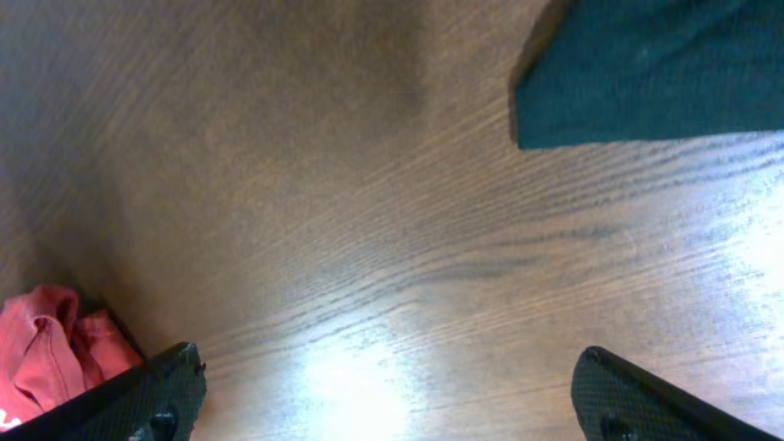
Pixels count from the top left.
Input: Figure out whether the red fabric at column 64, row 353 lies left or right of the hand.
Output: left
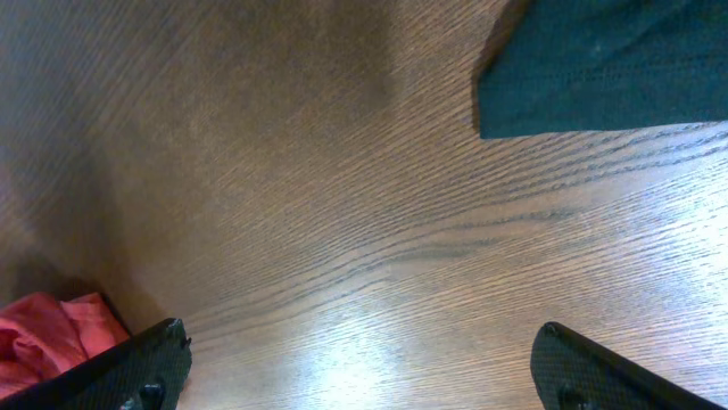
Input: Figure out whether the pink-red cloth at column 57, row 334 lies left or right of the hand.
Output: left
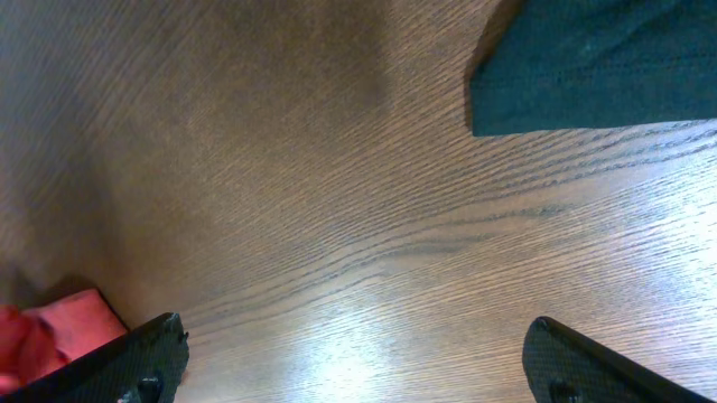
Input: Figure out whether the pink-red cloth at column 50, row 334 lies left or right of the hand.
Output: left
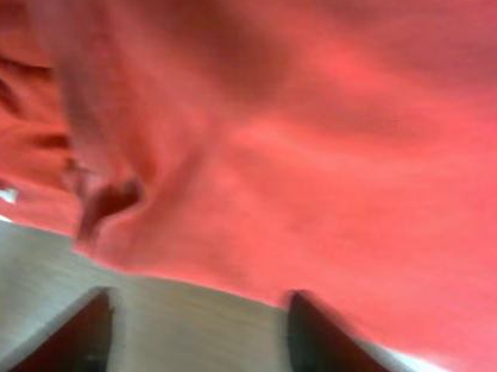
Input: Figure out whether the red fabric at column 322, row 106 lies left or right of the hand.
Output: right
